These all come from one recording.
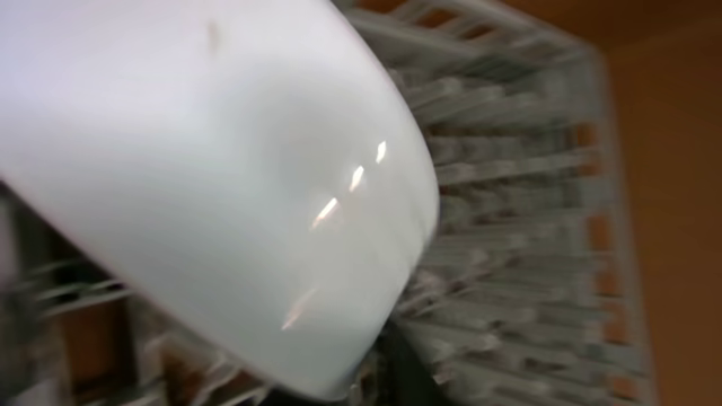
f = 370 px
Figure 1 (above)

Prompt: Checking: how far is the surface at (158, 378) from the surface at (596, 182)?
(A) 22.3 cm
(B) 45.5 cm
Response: B

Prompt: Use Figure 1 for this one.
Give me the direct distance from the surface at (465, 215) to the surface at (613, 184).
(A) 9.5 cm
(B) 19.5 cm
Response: B

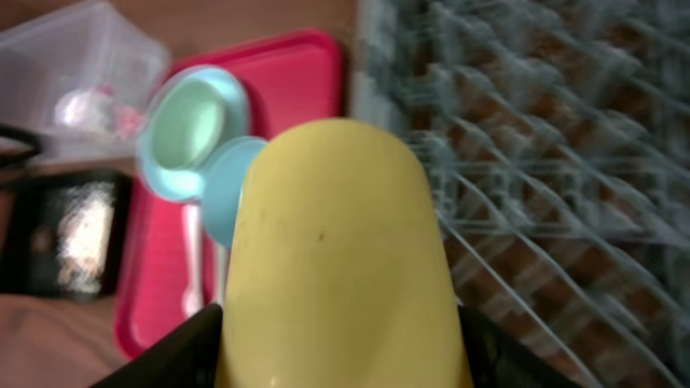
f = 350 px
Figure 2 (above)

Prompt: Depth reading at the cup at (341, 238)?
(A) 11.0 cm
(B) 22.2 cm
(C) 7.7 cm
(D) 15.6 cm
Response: C

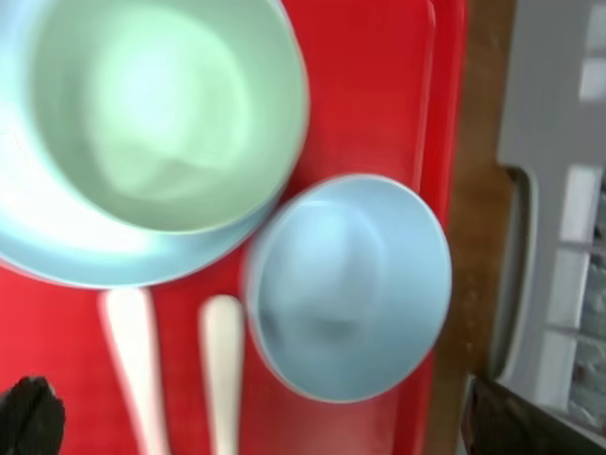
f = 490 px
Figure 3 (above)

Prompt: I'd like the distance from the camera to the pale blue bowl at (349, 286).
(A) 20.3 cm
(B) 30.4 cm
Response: B

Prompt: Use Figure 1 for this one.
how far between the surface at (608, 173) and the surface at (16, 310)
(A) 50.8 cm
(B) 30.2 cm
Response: A

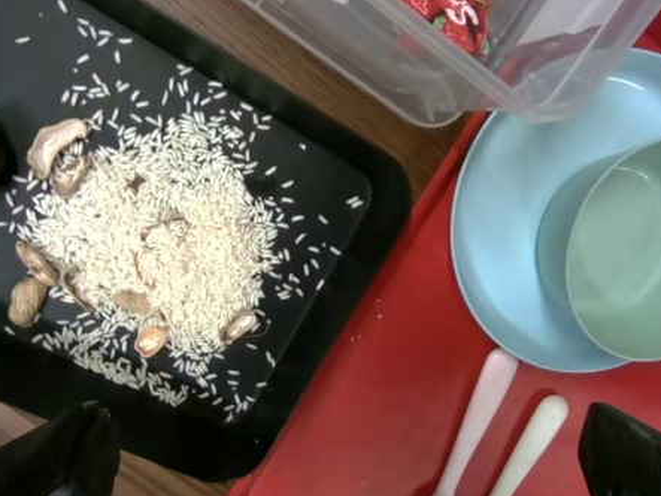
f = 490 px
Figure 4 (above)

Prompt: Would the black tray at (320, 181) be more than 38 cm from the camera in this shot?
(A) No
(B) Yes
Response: A

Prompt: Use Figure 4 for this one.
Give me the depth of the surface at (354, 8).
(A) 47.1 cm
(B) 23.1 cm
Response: B

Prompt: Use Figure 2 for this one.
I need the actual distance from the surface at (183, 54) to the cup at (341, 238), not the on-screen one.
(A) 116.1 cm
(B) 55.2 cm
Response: B

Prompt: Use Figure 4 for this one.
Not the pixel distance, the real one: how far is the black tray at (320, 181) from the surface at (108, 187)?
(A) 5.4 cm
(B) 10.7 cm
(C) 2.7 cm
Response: B

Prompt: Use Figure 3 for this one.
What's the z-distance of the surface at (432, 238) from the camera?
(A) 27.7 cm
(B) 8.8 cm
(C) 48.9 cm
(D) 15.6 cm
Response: A

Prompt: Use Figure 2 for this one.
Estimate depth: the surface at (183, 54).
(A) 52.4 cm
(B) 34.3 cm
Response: A

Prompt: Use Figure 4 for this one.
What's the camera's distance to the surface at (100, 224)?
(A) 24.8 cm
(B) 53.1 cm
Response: A

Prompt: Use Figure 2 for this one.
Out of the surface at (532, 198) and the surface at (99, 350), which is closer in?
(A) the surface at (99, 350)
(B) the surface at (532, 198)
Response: B

